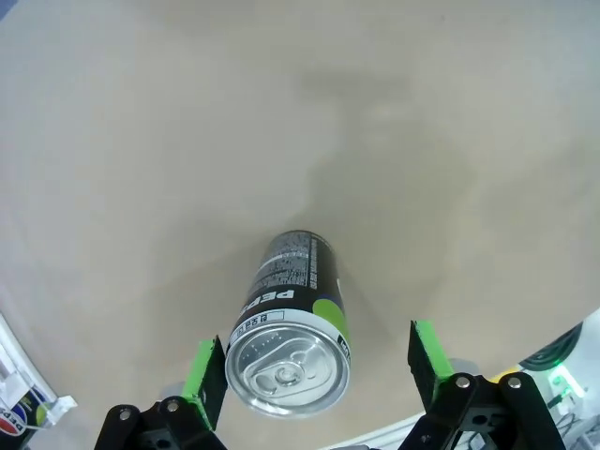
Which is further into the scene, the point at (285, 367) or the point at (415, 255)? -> the point at (415, 255)
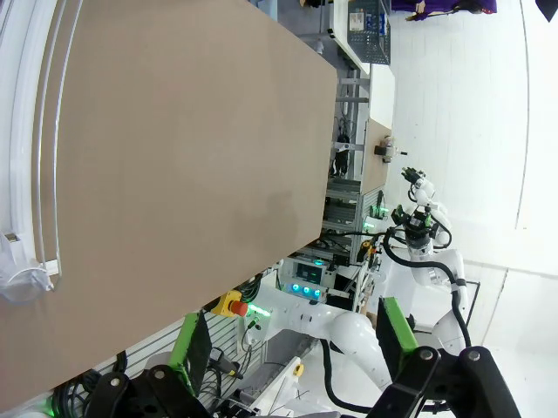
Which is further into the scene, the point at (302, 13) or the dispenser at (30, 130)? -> the point at (302, 13)
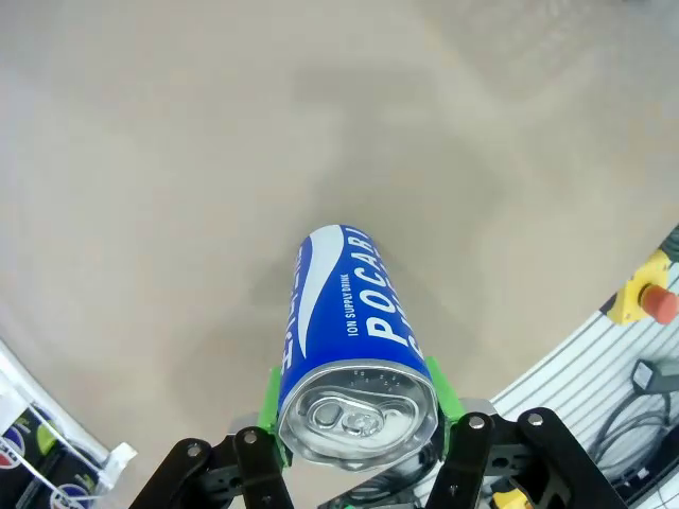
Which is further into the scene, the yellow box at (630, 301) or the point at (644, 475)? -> the point at (644, 475)
